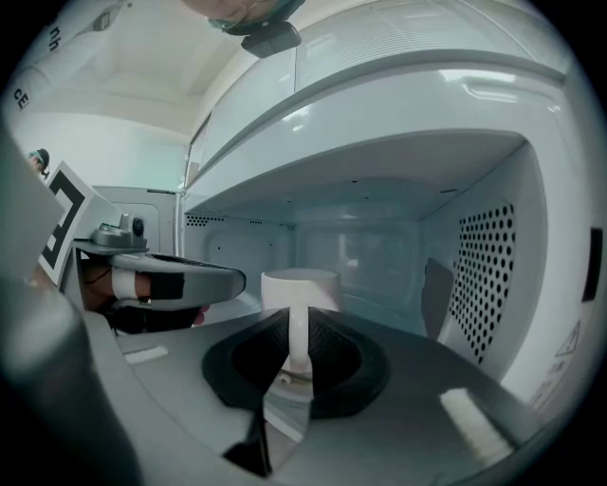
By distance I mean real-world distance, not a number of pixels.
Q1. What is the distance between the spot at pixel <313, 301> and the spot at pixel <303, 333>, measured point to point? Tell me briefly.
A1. They're about 25mm apart.

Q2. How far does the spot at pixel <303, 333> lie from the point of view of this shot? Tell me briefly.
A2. The spot at pixel <303, 333> sits about 96mm away.

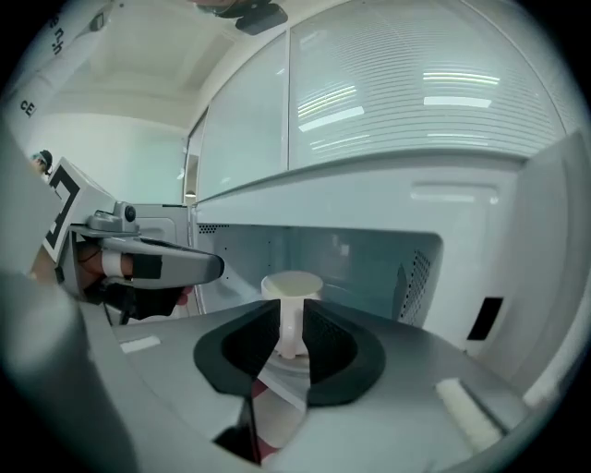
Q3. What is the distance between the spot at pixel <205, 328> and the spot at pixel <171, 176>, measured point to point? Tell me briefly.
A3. They're about 3029mm apart.

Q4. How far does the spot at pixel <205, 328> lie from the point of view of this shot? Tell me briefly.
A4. The spot at pixel <205, 328> sits about 57mm away.

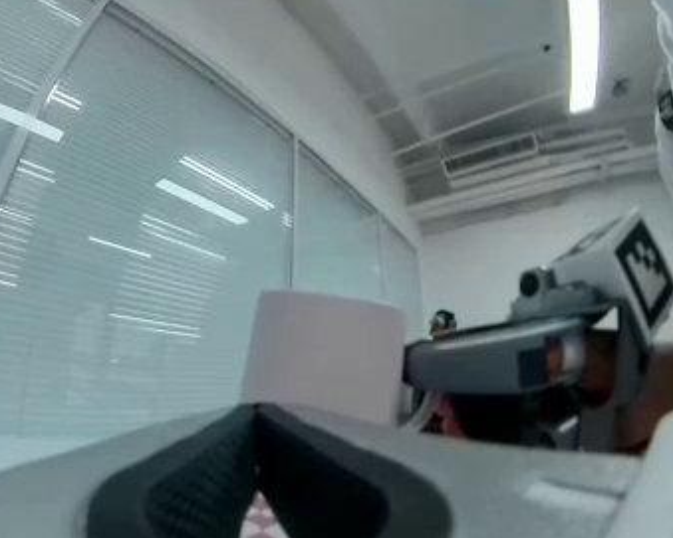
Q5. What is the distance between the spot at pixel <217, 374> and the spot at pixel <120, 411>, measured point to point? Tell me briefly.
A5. They're about 399mm apart.

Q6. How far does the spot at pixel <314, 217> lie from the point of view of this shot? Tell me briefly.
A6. The spot at pixel <314, 217> sits about 1813mm away.

